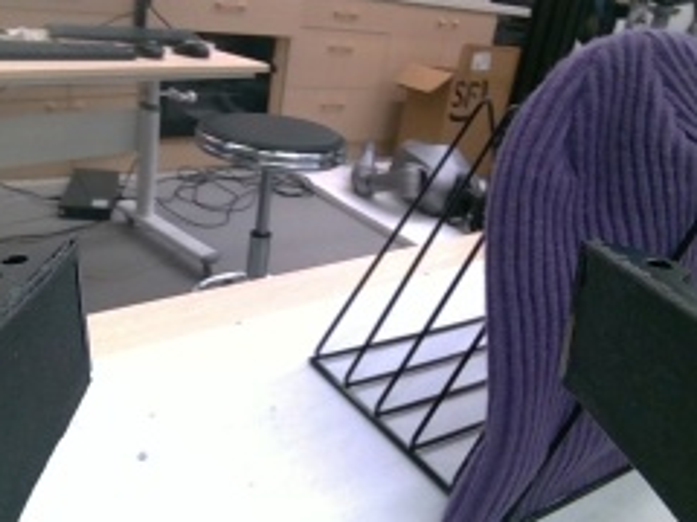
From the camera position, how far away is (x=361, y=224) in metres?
2.602

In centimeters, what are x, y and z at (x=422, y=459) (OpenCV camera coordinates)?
(3.9, 10.8, 35.3)

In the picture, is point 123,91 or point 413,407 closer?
point 413,407

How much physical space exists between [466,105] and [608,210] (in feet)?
9.902

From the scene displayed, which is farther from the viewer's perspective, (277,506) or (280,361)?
(280,361)

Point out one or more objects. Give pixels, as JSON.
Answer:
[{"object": "black wire rack", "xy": [405, 343]}]

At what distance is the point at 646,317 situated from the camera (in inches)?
3.52

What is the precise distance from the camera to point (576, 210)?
0.301 metres

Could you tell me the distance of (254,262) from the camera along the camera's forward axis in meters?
1.452

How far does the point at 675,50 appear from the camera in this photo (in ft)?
1.014

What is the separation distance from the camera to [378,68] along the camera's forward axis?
329.6 centimetres

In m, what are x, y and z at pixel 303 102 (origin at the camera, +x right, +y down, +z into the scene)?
(-0.229, -0.780, 3.083)

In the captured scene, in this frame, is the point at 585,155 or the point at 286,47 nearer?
the point at 585,155

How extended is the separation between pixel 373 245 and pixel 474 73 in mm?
1229

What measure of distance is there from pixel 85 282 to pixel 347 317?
150.2 cm

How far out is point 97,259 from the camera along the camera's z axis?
6.303 feet

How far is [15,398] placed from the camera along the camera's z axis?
72 millimetres

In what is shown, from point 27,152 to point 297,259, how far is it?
3.080 feet
